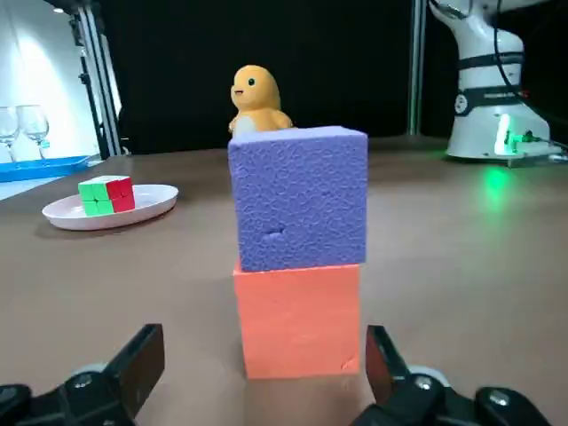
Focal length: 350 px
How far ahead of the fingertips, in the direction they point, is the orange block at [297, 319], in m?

0.015 meters

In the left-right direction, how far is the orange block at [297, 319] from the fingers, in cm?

Right: 1.4 centimeters

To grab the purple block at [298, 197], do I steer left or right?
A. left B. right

B

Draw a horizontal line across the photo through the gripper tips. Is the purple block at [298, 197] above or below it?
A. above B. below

A

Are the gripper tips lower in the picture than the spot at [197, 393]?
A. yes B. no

B

